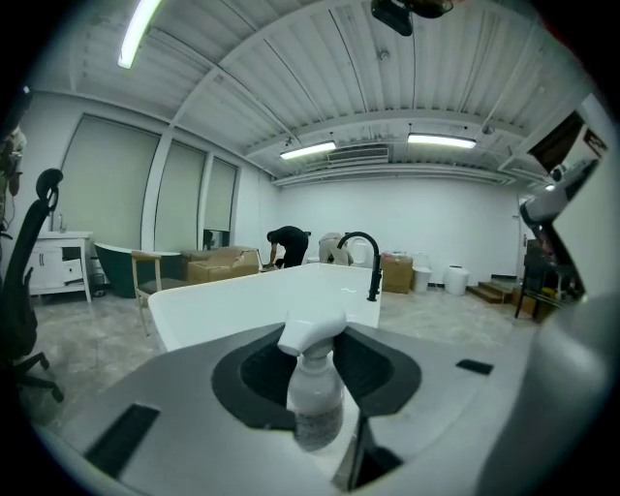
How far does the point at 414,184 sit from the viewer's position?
2.80 meters

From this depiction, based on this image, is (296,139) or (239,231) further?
(239,231)

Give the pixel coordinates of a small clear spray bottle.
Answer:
[315, 387]

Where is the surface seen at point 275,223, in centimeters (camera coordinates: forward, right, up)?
(431.3, -107.7, 74.3)

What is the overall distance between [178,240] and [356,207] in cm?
380.1

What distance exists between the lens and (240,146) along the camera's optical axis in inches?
107.91

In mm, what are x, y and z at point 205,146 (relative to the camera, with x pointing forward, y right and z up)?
(2235, -2138, 2056)

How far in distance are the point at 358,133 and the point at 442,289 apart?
3523 mm

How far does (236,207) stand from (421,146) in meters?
4.18

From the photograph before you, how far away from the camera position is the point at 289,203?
4201 mm

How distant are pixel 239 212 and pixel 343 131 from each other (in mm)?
2793

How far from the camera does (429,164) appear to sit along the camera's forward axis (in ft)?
7.67

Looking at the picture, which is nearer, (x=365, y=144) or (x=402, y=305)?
(x=402, y=305)

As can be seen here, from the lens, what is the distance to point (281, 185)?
4.23 m

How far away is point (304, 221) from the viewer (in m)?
3.98

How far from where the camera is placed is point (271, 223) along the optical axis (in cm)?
415.9

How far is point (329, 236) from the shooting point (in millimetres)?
2071

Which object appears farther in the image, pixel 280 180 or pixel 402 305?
pixel 280 180
